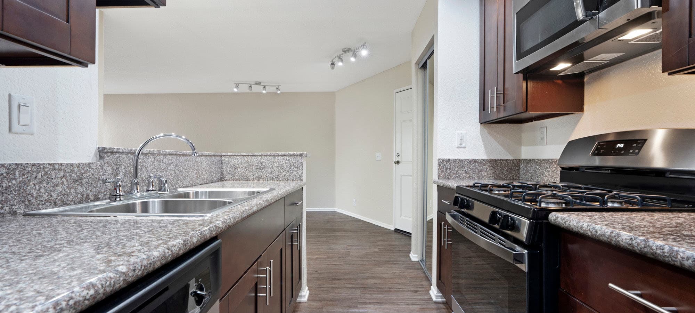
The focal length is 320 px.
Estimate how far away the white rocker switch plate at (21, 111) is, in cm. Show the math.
Edge pixels: (21, 94), (21, 134)
Physical span ≈ 11.2 cm
Span in the image = 134 - 94 = 40 px
Distance from the camera = focal length · physical span / span in the image = 320 · 11.2 / 40 = 89.6 cm
